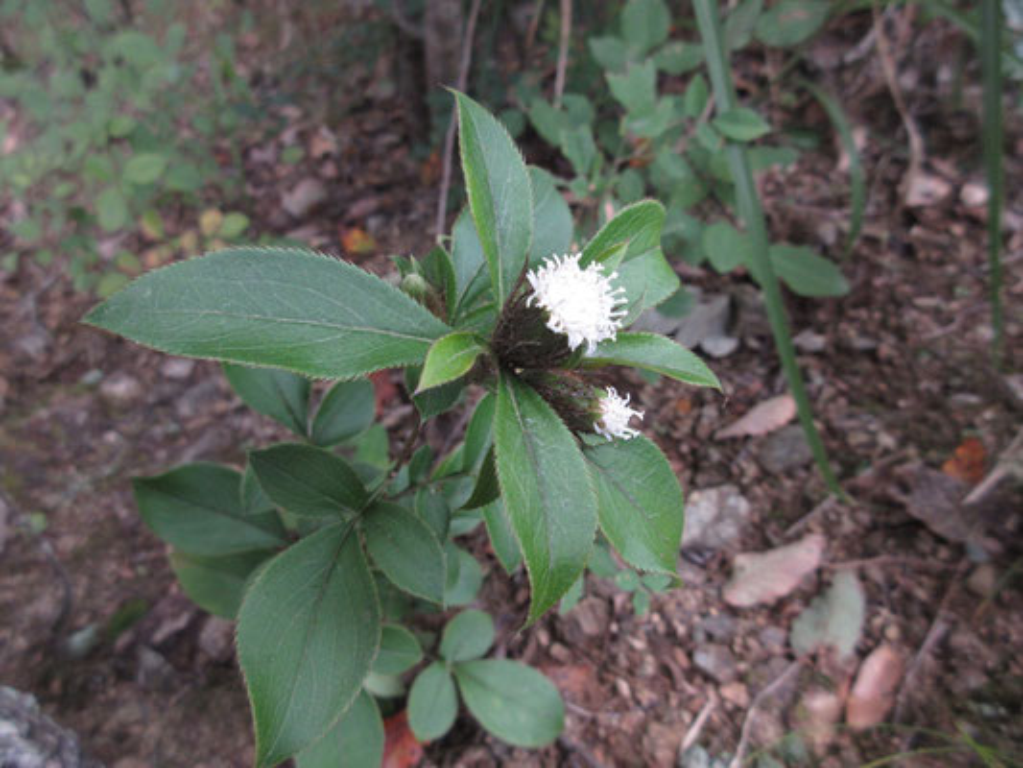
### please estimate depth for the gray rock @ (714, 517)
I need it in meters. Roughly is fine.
Roughly 0.38 meters

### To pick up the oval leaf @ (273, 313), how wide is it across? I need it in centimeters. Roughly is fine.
Roughly 3 centimeters

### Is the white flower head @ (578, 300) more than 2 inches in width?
Nope

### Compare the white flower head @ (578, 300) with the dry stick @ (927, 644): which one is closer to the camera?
The white flower head

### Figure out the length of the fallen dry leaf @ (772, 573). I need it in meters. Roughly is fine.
Roughly 0.05 meters

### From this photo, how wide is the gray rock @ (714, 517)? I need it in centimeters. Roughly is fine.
Roughly 3 centimeters

